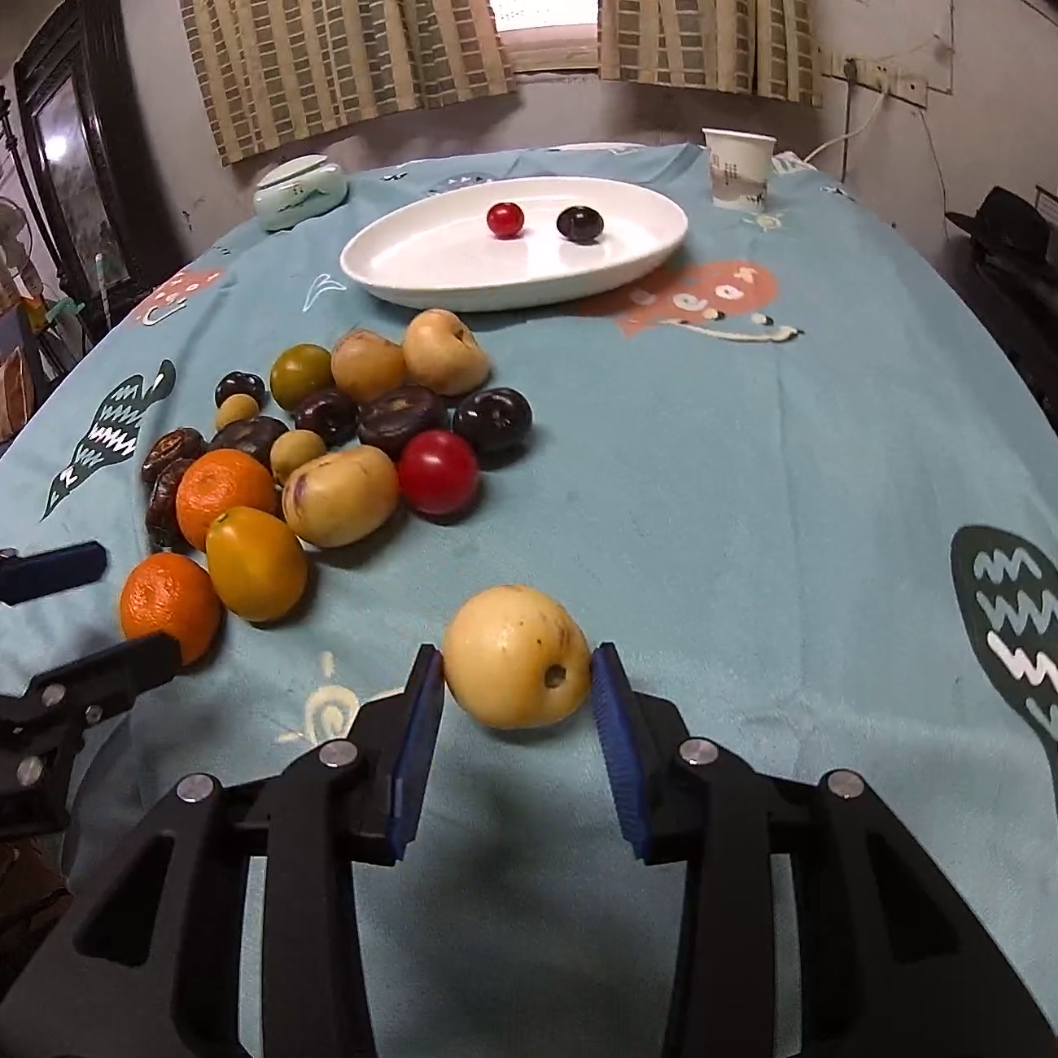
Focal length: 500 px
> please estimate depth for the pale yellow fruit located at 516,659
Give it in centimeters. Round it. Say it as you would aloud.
Ten centimetres
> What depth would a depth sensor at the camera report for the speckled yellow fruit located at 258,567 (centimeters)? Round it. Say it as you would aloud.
Fifteen centimetres
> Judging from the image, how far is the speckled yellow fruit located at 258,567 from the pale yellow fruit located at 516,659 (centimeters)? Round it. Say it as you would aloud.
Ten centimetres
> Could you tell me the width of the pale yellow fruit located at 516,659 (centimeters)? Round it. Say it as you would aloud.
Three centimetres
